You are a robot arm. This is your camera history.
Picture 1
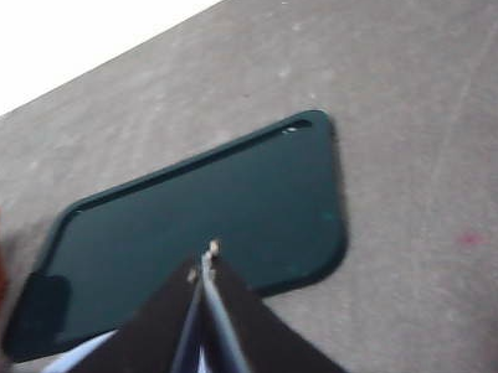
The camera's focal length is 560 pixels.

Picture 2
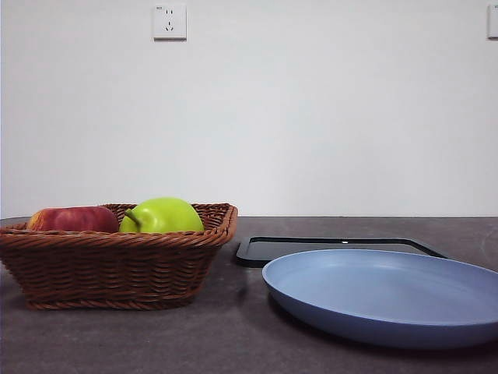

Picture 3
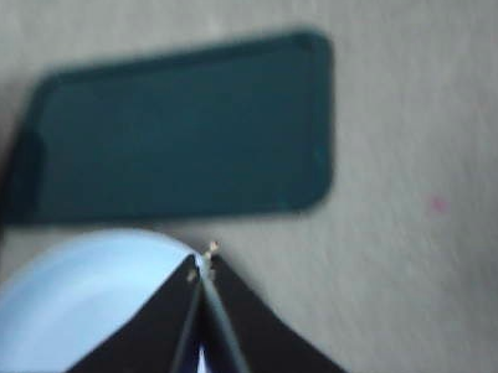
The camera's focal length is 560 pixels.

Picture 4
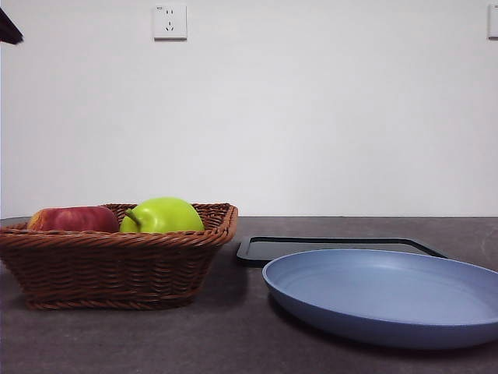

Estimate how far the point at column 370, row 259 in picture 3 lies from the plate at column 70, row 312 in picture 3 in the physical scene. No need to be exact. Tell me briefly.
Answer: Straight line: 0.20m.
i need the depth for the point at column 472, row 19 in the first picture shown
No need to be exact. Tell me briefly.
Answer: Looks like 0.42m.
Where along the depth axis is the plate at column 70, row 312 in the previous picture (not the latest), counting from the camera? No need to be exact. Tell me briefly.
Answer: I'd say 0.37m.
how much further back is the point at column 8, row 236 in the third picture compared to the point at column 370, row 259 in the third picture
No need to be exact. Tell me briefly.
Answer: Around 0.08m, I think.
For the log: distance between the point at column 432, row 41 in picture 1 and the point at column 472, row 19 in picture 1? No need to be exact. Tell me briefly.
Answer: 0.03m or so.
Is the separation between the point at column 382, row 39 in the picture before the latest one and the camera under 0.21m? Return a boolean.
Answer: False
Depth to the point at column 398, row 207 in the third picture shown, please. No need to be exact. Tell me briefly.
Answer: Roughly 0.35m.
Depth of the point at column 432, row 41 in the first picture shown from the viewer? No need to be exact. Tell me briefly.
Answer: Roughly 0.43m from the viewpoint.
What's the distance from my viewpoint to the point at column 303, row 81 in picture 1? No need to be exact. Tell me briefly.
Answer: 0.48m or so.
